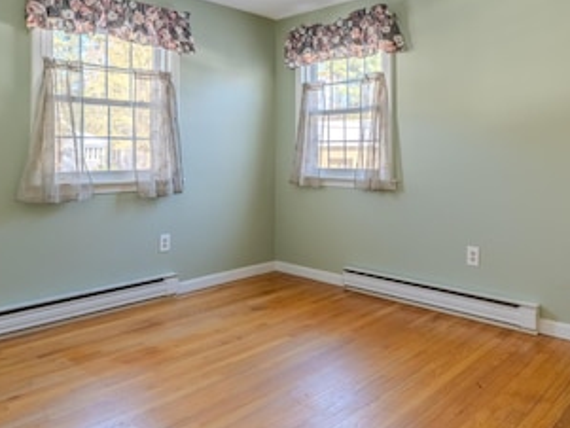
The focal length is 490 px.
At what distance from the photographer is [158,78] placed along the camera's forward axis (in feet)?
12.0

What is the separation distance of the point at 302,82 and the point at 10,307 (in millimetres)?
2711

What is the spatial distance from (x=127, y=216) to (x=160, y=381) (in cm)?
148

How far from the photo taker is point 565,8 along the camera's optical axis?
8.72 ft

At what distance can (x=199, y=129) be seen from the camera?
13.1ft

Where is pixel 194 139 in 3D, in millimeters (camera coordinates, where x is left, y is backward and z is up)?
(709, -3958, 617)

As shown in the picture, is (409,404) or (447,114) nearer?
(409,404)

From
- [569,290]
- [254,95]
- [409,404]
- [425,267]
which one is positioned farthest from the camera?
[254,95]

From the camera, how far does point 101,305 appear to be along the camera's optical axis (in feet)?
11.5

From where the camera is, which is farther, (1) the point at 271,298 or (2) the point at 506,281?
(1) the point at 271,298

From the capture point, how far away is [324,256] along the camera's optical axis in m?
4.25

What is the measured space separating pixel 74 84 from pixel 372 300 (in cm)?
258

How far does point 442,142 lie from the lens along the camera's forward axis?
3.34m

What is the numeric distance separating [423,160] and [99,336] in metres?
2.42

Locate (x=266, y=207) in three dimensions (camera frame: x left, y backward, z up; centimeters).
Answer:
(15, -456, 8)

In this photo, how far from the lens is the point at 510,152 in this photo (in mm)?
2984

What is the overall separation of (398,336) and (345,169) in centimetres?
151

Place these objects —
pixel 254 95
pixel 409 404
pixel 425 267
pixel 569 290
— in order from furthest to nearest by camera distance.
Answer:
pixel 254 95 > pixel 425 267 > pixel 569 290 > pixel 409 404

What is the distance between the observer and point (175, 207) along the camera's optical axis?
390cm

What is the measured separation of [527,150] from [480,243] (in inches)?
27.4

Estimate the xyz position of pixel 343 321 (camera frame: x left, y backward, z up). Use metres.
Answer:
(-0.41, -3.30, -0.70)

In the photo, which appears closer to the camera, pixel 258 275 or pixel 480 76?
pixel 480 76

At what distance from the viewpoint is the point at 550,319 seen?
9.53ft
